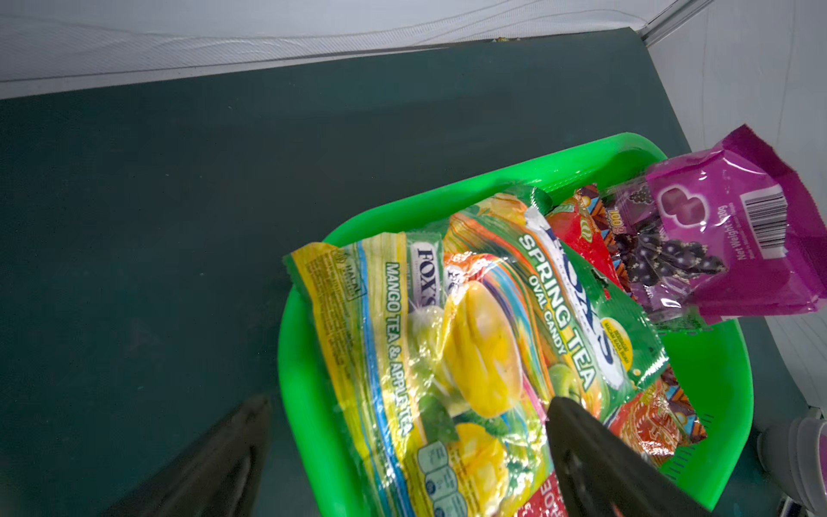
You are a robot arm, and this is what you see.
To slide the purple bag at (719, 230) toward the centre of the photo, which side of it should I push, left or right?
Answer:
right
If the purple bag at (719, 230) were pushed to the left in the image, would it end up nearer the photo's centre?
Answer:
yes
